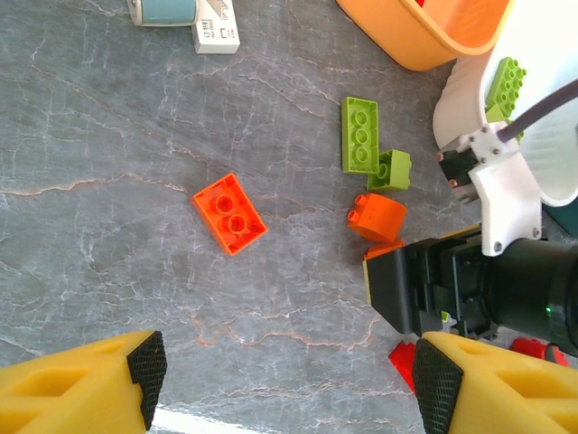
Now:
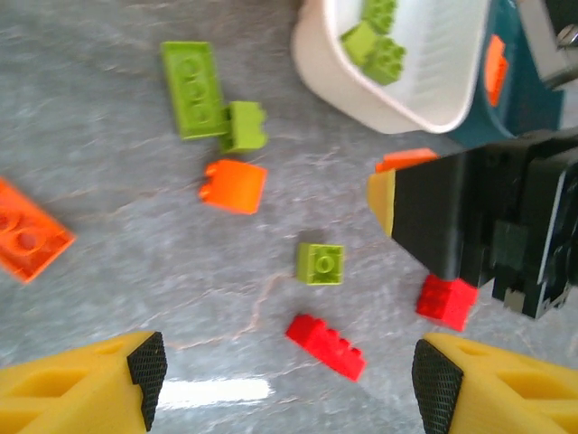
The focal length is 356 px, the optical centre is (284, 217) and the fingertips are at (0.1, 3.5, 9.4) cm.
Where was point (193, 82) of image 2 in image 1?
[360, 130]
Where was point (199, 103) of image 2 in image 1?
[361, 146]
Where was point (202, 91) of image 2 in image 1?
[365, 138]
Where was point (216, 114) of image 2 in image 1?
[372, 157]
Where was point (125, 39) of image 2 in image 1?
[318, 90]
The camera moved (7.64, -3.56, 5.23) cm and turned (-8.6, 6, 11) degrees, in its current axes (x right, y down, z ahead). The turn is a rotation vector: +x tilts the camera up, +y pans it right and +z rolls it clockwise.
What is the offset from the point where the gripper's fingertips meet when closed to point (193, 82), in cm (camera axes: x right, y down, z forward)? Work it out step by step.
Match in image 1: (360, 130)
Lens distortion: small
Corrected for the turn = (360, 130) rotated by (8.6, -6, -11) degrees = (301, 63)
Parallax in x = 301 − 193 = 108 px
Pixels from centre = 301 − 284 = 17 px
Depth = (focal length × move right − pixels from centre × move ahead) / parallax = (356 × 7.64 − 17 × 5.23) / 108 = (2719.84 − 88.91) / 108 = 2630.93 / 108 = 24.4 cm
Right of the camera = (x − centre x) × depth / focal length = (193 − 284) × 24.4 / 356 = -6.2 cm
Down from the camera = (y − centre y) × depth / focal length = (82 − 217) × 24.4 / 356 = -9.3 cm
Offset = (right, down, depth) − fingertips = (-6.2, -9.3, 24.4) − (0.1, 3.5, 9.4) = (-6.3, -12.8, 15.0) cm
Would closing now pinch that exact spot? no
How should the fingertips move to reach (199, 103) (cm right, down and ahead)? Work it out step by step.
Match in image 1: (361, 146)
Lens distortion: small
Corrected for the turn = (361, 146) rotated by (8.6, -6, -11) degrees = (305, 80)
Parallax in x = 305 − 199 = 106 px
Pixels from centre = 305 − 284 = 21 px
Depth = (focal length × move right − pixels from centre × move ahead) / parallax = (356 × 7.64 − 21 × 5.23) / 106 = (2719.84 − 109.83) / 106 = 2610.01 / 106 = 24.6 cm
Right of the camera = (x − centre x) × depth / focal length = (199 − 284) × 24.6 / 356 = -5.9 cm
Down from the camera = (y − centre y) × depth / focal length = (103 − 217) × 24.6 / 356 = -7.9 cm
Offset = (right, down, depth) − fingertips = (-5.9, -7.9, 24.6) − (0.1, 3.5, 9.4) = (-6.0, -11.4, 15.2) cm
Would closing now pinch that exact spot? no
